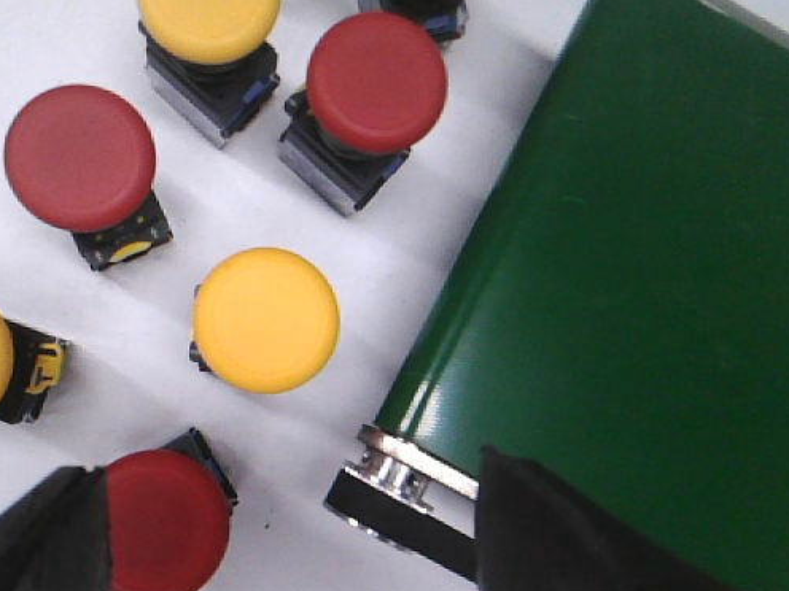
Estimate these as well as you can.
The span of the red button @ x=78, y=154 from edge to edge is 4 cm.
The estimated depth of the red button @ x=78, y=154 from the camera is 20 cm.
